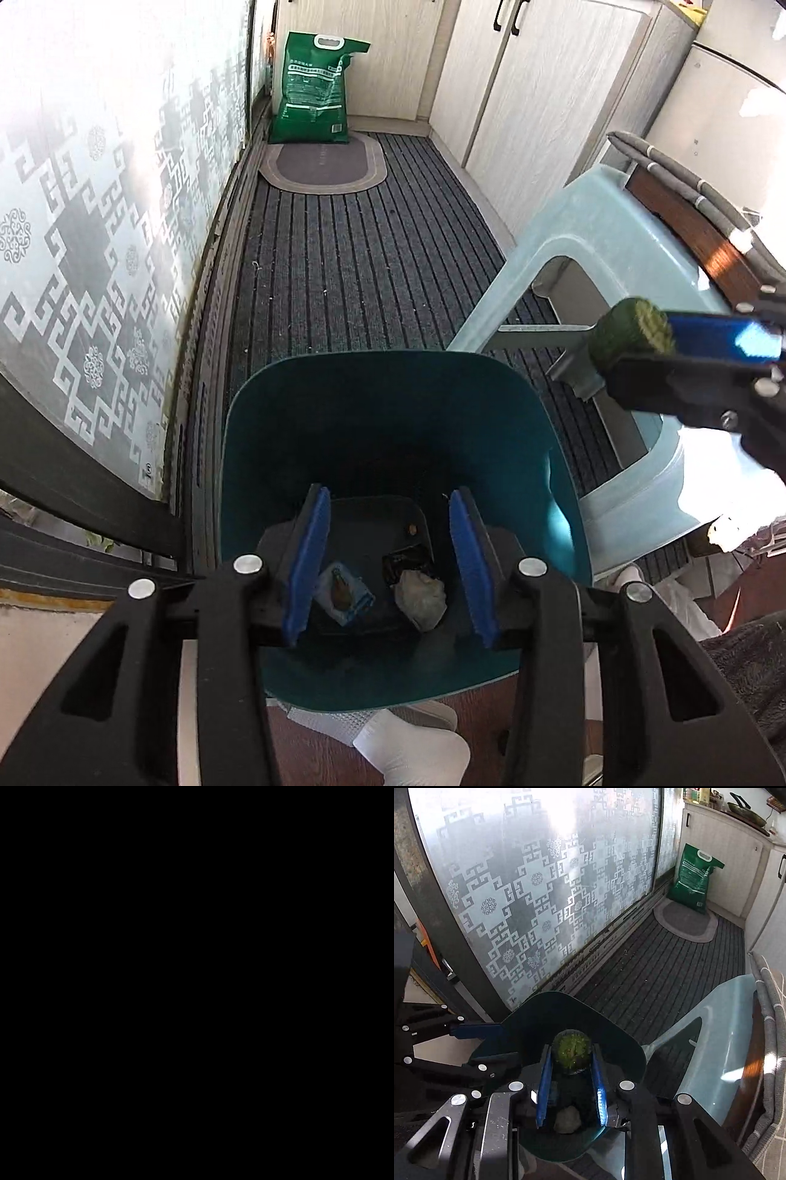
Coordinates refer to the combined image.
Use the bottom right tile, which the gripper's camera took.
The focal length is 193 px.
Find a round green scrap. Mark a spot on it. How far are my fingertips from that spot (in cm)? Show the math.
Where the fingertips would meet: at (573, 1051), depth ≈ 12.9 cm
Round green scrap: at (571, 1049), depth ≈ 10.9 cm
Ahead = object depth - fingertip depth = 10.9 - 12.9 = -2.0 cm
Right of the fingertips ≈ -0.1 cm
Down from the fingertips ≈ -0.7 cm
Distance = √(ahead² + right² + down²) = √((-2.0)² + (-0.1)² + (-0.7)²) = 2.1 cm
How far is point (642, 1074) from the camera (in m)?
0.237
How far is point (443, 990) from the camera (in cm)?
25.0
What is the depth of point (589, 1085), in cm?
47.0
